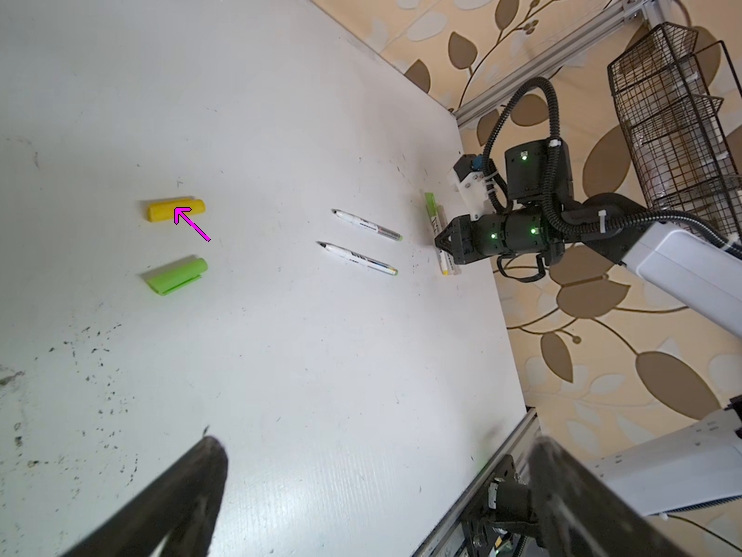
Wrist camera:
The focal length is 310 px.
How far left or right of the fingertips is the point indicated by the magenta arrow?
Left by 6.2 inches
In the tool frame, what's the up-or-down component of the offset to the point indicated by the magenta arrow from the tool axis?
Up by 0.9 inches
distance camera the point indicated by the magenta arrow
9.8 inches
